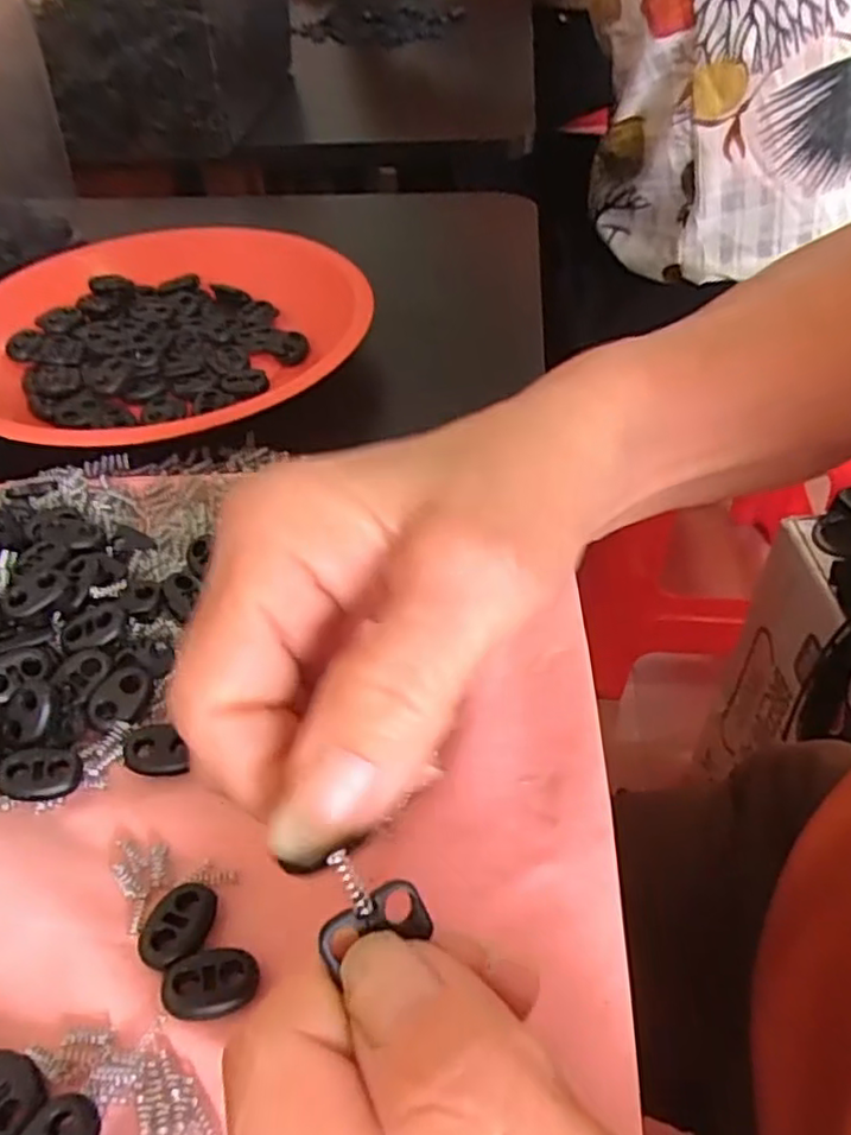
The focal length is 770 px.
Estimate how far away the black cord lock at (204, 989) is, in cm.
18.1
